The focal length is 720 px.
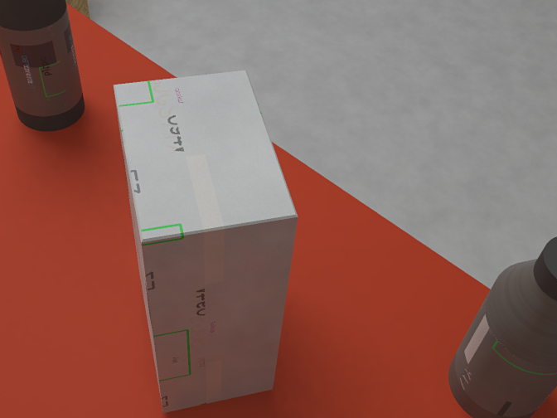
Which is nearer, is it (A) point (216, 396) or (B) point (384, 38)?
(A) point (216, 396)

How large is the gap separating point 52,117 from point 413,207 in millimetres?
1101

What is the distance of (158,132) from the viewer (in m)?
0.308

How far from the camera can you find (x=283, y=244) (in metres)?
0.297

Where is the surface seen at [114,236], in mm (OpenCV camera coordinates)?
(-105, 18, 465)

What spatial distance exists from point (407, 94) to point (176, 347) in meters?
1.490

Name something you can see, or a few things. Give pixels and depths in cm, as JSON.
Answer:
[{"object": "box", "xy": [207, 233], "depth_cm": 27.8}, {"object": "bottle", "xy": [530, 331], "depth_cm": 33.4}]

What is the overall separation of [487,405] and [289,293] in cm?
13.3

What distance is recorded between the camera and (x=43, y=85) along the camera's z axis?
0.487m

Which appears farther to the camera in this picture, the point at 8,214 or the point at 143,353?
the point at 8,214

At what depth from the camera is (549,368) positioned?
1.132ft

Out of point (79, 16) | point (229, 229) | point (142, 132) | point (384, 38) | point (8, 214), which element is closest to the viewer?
point (229, 229)

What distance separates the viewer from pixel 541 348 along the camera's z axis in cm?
33.5

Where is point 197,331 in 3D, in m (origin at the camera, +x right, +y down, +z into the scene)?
(-0.037, 0.057, 0.334)

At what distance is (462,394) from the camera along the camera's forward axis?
401mm

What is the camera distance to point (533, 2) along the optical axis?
2032 mm

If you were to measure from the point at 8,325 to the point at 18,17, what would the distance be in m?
0.186

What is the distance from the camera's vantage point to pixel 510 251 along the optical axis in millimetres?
1461
